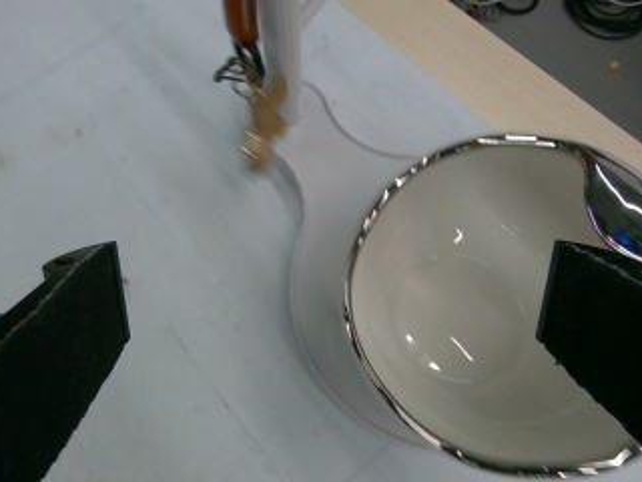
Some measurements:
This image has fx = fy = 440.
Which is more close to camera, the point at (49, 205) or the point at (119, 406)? The point at (119, 406).
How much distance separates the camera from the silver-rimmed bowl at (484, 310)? 23.9 cm.
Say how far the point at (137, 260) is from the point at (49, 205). 7.2 cm.
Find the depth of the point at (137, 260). 25.6 cm.
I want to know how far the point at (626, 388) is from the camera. 8.0 cm.
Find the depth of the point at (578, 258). 8.9 cm.
